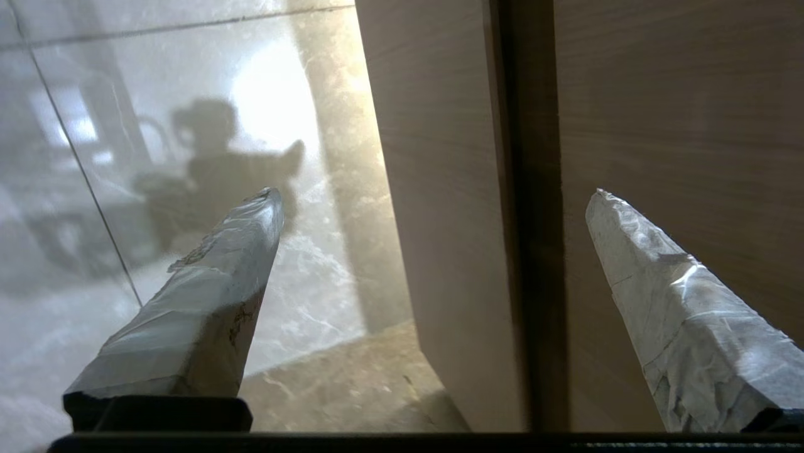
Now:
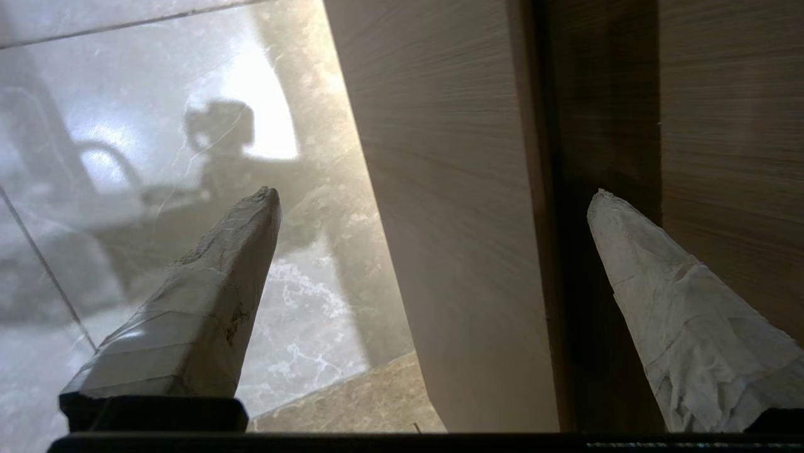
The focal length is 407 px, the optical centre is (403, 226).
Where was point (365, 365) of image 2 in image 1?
[364, 330]
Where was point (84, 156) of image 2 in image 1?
[145, 131]
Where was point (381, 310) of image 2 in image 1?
[381, 282]
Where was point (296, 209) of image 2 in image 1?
[314, 189]
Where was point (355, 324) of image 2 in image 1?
[357, 294]
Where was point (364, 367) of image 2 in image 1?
[362, 332]
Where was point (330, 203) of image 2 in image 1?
[344, 186]
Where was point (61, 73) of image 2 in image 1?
[133, 62]
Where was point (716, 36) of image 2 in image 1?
[574, 74]
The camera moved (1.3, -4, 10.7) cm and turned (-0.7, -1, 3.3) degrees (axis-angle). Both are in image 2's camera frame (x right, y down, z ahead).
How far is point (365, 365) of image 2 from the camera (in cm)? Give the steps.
Same point in image 1: (364, 330)
Lens distortion: small
Corrected for the turn = (364, 330) rotated by (0.7, 1, -3.3) degrees = (377, 326)
Parallax in y = 326 - 365 = -39 px
Pixels from centre = 326 - 226 = 100 px
Depth = (focal length * move down - pixels from centre * move ahead) / parallax = (407 * (-4) - 100 * 10.7) / (-39) = (-1628 - 1070) / (-39) = -2698 / (-39) = 69.2 cm
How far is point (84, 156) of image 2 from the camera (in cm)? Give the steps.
Same point in image 1: (145, 131)
Lens distortion: small
Corrected for the turn = (145, 131) rotated by (0.7, 1, -3.3) degrees = (149, 142)
Parallax in x = 149 - 84 = 65 px
Pixels from centre = 149 - 403 = -254 px
Depth = (focal length * move right - pixels from centre * move ahead) / parallax = (407 * 1.3 - (-254) * 10.7) / 65 = (529.1 - (-2717.8)) / 65 = 3246.9 / 65 = 50.0 cm
